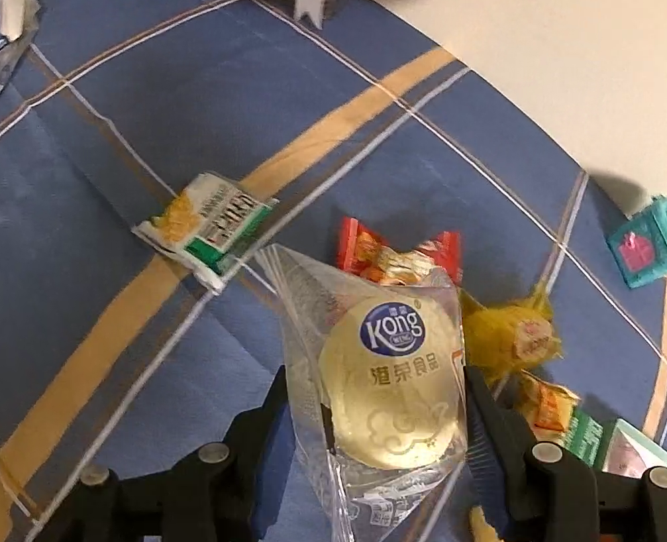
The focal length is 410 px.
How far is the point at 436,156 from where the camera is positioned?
35.4 centimetres

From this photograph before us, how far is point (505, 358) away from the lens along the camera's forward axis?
245 mm

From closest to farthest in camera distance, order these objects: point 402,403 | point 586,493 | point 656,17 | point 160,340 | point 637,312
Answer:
point 586,493, point 402,403, point 160,340, point 656,17, point 637,312

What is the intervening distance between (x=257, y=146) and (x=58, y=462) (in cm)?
26.1

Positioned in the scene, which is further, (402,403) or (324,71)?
(324,71)

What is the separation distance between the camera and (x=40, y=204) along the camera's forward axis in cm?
23.2

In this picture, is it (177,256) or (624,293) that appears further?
(624,293)

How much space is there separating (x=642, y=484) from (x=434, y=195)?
0.30 metres

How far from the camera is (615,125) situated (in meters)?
0.38

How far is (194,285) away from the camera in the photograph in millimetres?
247

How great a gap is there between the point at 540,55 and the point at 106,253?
0.48m

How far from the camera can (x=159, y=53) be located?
1.023ft

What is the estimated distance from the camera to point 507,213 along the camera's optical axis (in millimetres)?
354

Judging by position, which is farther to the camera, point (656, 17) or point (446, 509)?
point (656, 17)

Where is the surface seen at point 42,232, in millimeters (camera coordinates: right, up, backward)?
(-200, 26, -226)

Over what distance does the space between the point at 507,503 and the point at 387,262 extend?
0.19 metres

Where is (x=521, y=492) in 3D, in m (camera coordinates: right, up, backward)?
(0.036, -0.044, -0.065)

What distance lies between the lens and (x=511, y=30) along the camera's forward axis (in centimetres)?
38.3

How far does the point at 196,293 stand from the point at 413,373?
0.18 m

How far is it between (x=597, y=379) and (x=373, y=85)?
14.01 inches

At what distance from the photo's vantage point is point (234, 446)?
0.266ft

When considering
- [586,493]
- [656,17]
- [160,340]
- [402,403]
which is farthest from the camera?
[656,17]

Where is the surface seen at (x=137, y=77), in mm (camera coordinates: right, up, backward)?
(-174, 165, -295)
